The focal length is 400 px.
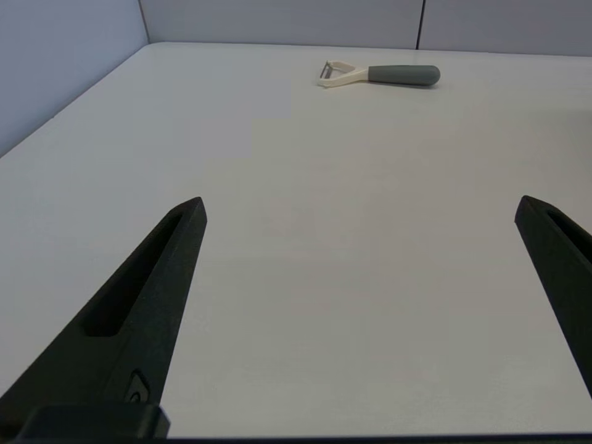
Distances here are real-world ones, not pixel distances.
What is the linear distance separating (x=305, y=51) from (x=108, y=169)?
350mm

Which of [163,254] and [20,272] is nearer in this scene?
[163,254]

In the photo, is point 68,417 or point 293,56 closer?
point 68,417

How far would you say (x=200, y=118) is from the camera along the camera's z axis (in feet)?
1.370

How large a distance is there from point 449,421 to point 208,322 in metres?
0.134

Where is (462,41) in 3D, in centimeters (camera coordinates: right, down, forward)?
(24.6, -26.7, 56.5)

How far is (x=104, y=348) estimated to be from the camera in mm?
72

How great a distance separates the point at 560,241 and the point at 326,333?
145mm

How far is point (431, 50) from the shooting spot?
1.898 ft

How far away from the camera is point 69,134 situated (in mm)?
400

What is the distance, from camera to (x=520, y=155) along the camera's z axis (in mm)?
348

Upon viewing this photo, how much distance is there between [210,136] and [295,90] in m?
0.133

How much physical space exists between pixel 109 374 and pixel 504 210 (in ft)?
0.962

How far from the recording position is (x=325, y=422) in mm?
178

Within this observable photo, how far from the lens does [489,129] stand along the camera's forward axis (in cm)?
38.8

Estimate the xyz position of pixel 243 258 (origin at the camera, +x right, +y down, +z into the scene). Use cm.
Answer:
(-3.3, 2.4, 26.2)

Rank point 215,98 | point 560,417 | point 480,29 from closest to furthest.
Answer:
point 560,417 → point 215,98 → point 480,29

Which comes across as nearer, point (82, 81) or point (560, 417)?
point (560, 417)

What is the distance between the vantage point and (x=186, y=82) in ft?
1.624

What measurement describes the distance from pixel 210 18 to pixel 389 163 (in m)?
0.400

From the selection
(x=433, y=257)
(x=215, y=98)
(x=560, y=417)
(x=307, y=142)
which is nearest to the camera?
(x=560, y=417)

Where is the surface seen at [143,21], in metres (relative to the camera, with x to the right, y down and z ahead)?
(-0.218, -0.290, 0.601)

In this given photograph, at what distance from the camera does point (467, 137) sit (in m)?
0.375
